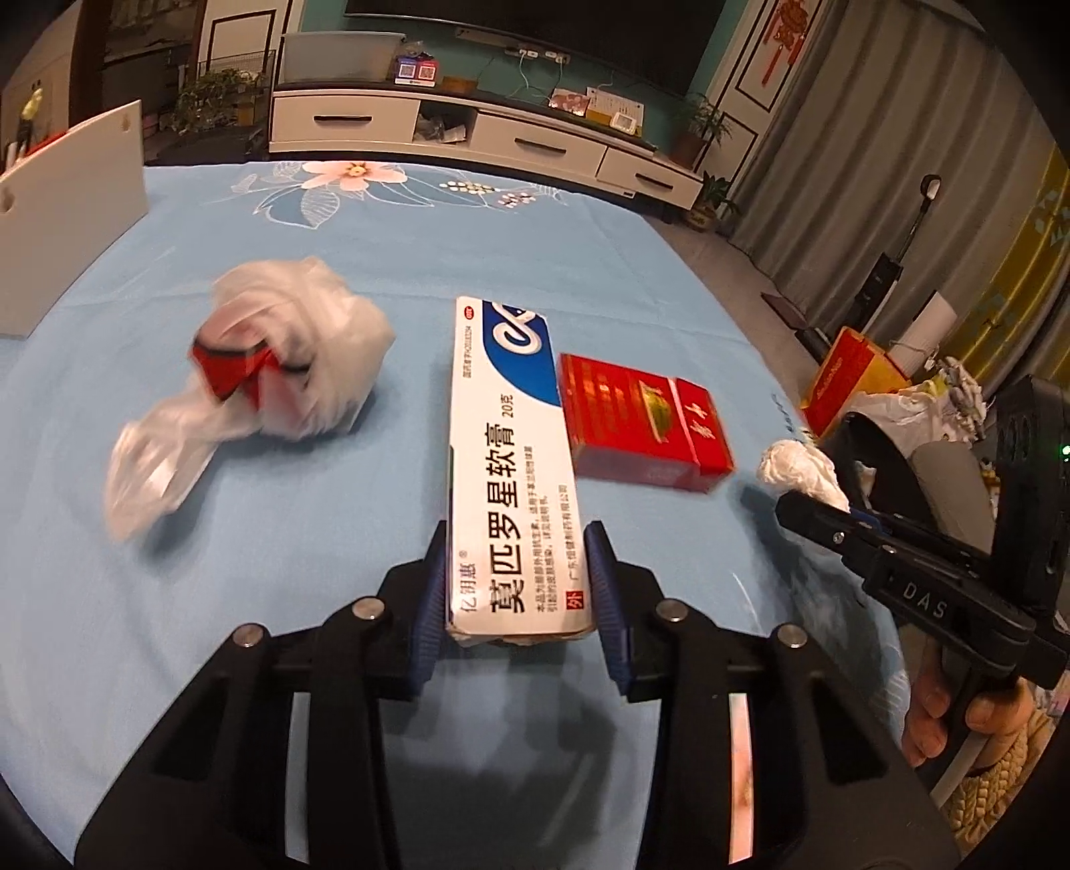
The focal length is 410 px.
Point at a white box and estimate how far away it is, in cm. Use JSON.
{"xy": [518, 566], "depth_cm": 10.3}
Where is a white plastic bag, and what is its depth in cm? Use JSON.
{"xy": [328, 339], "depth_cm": 12.5}
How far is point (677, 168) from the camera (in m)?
1.63
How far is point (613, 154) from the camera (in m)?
1.52
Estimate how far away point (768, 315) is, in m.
1.59
